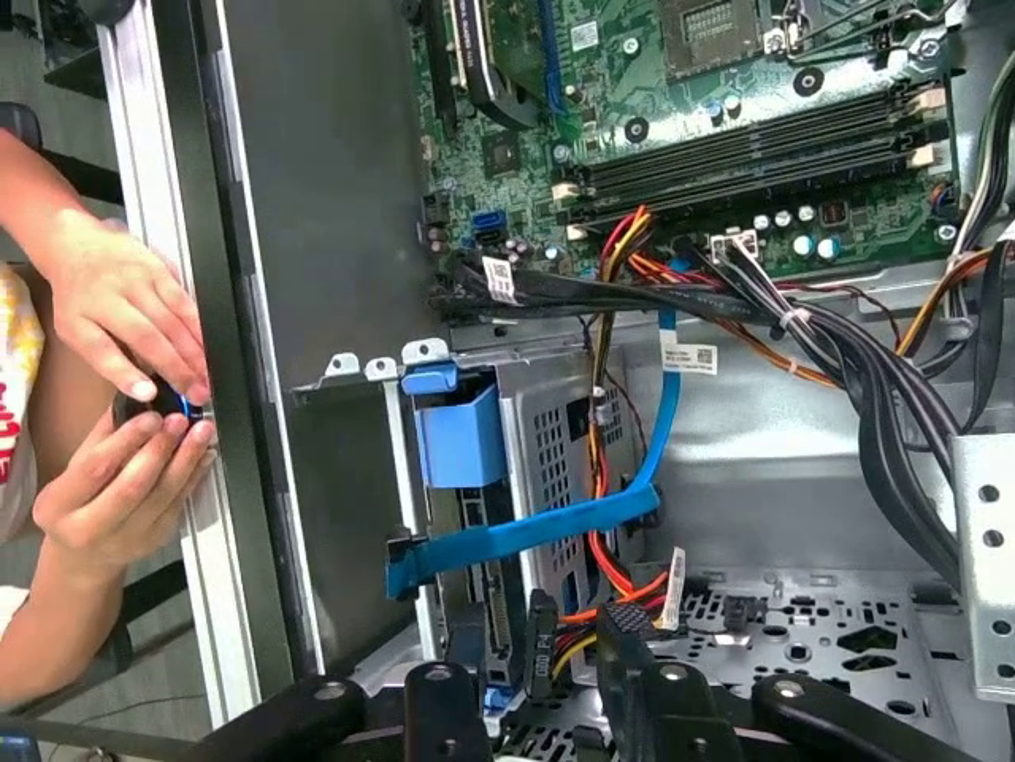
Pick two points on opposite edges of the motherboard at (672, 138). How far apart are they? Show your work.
Actual span ≈ 24.5 cm
Edges: (422, 138), (952, 138)
Span in the image = 952 - 422 = 530 px
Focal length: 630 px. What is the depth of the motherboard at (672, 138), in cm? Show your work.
Distance = focal length × actual span / span in the image = 630 × 24.5 / 530 = 29.1 cm
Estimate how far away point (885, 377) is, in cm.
19.9
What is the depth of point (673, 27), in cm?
28.7
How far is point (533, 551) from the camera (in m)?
0.210
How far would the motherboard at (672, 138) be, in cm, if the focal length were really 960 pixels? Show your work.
Distance = focal length × actual span / span in the image = 960 × 24.5 / 530 = 44.4 cm
